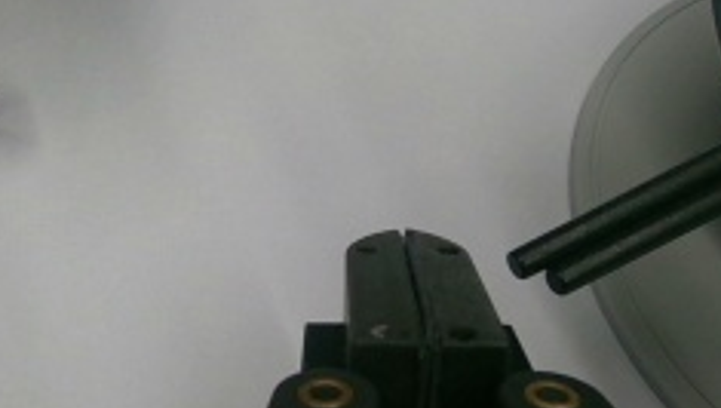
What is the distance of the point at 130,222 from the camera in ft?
0.527

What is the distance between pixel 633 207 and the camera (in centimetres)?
8.7

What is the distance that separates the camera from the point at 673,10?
19.2 cm

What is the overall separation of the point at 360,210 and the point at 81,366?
0.239ft

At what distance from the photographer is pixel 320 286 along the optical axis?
0.152 metres

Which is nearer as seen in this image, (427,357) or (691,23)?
(427,357)

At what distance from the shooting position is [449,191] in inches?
6.47

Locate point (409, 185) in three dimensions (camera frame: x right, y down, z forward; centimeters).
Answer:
(1.2, -0.4, 16.5)

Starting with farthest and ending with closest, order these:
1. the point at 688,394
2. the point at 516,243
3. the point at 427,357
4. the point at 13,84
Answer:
the point at 13,84, the point at 516,243, the point at 688,394, the point at 427,357

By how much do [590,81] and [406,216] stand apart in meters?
0.065

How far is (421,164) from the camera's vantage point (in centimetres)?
16.8

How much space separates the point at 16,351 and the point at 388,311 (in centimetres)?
10.4

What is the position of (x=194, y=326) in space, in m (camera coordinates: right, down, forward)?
(-0.037, 0.028, 0.147)

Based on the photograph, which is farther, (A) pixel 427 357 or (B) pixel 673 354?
(B) pixel 673 354

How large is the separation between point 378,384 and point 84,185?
0.118 metres

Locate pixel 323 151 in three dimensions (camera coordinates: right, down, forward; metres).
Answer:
(-0.009, -0.013, 0.170)

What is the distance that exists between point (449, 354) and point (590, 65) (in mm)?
134

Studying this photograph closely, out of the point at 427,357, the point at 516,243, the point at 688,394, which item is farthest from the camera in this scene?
the point at 516,243

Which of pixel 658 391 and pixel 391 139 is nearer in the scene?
pixel 658 391

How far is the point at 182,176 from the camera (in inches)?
6.58

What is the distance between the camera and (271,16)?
0.194 meters

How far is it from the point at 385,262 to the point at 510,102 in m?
0.097

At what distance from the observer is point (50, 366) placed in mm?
142
